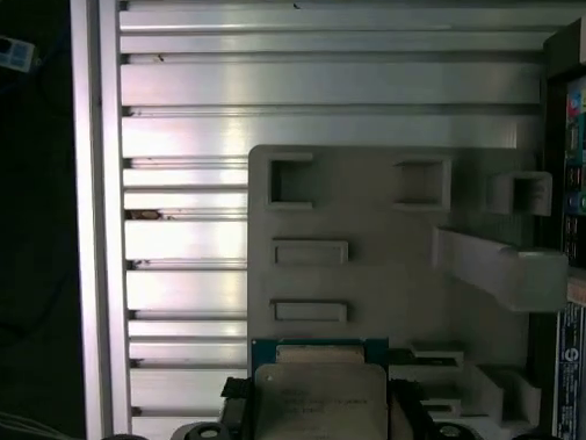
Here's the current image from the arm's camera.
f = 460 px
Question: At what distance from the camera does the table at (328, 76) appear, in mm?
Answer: 346 mm

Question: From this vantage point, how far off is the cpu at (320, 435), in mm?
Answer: 142 mm

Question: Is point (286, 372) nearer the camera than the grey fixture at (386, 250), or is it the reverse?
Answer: point (286, 372)

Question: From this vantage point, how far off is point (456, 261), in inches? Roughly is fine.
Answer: 12 in

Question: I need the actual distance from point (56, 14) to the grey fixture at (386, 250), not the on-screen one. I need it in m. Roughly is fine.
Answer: 1.13 m

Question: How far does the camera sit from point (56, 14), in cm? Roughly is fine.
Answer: 111 cm

